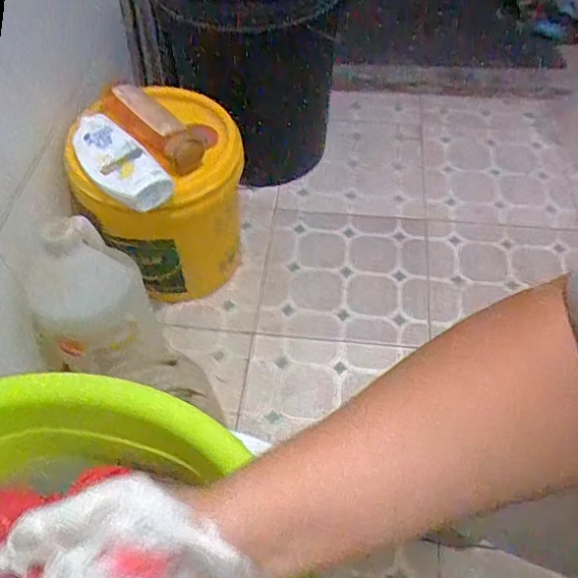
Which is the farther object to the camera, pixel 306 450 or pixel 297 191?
pixel 297 191

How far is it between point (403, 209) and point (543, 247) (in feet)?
0.89

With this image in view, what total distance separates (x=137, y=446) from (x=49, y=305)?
0.38 meters

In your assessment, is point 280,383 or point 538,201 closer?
point 280,383

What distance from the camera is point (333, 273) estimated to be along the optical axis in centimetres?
101.2

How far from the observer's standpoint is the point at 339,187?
113.1cm

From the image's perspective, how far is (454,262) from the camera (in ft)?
3.37

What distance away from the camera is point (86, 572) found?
0.22 meters

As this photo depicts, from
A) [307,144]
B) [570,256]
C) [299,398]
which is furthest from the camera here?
[307,144]

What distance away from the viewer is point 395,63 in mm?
1328

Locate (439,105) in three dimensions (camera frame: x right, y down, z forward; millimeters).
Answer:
(343, -417, 1267)

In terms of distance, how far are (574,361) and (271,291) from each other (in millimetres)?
730

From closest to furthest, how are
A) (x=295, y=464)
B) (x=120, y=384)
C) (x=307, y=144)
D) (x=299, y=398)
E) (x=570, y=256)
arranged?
(x=295, y=464) → (x=120, y=384) → (x=299, y=398) → (x=570, y=256) → (x=307, y=144)

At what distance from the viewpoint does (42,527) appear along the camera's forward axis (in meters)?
0.27

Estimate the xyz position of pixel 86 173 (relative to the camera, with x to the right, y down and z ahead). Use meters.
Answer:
(-0.276, -0.157, 0.756)

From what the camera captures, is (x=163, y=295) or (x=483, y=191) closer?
(x=163, y=295)

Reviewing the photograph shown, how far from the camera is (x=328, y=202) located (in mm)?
1118

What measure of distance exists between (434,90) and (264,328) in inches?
29.48

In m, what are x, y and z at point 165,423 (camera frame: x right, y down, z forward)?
(-0.082, 0.090, 0.372)

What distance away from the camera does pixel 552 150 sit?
1186mm

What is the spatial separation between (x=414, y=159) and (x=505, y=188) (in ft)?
0.64

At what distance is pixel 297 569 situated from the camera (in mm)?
260

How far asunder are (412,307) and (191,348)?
1.263 ft
